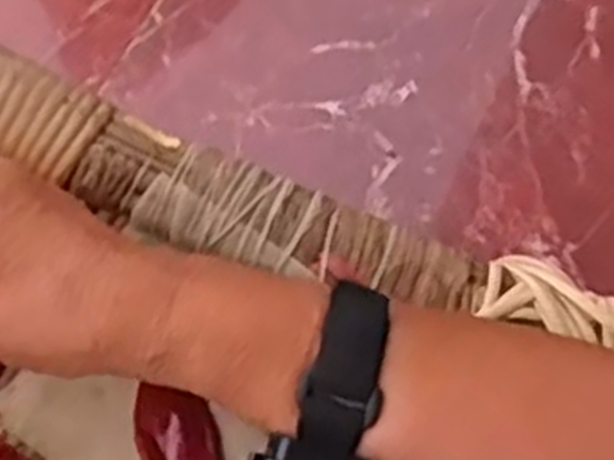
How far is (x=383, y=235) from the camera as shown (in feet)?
1.470

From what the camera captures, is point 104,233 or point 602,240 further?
point 602,240

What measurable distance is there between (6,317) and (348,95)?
2.434 ft

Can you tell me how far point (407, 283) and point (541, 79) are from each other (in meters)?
0.701

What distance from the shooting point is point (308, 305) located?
0.382 metres

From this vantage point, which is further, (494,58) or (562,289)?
(494,58)

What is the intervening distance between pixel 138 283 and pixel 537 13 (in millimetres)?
861

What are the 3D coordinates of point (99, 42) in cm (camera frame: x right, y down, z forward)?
(-21.1, -19.1, 111.7)

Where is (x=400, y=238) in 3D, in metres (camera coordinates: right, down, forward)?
(0.038, 0.004, 0.448)

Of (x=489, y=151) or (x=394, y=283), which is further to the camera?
(x=489, y=151)

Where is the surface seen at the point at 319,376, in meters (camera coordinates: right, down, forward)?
(0.004, 0.050, 0.374)

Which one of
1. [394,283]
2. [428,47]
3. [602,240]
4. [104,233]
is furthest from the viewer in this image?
[428,47]

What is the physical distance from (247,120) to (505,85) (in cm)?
26.0

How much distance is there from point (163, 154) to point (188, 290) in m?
0.084

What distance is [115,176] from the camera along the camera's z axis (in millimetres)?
445

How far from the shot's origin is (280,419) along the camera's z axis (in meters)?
0.379

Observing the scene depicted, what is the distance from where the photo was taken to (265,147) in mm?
1045

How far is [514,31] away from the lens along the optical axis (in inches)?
44.47

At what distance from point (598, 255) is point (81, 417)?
65.9 centimetres

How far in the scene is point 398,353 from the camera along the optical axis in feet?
1.253

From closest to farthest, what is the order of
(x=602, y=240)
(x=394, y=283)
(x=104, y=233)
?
(x=104, y=233)
(x=394, y=283)
(x=602, y=240)

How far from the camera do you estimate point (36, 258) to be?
37.0 cm

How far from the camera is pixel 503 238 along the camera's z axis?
1011mm
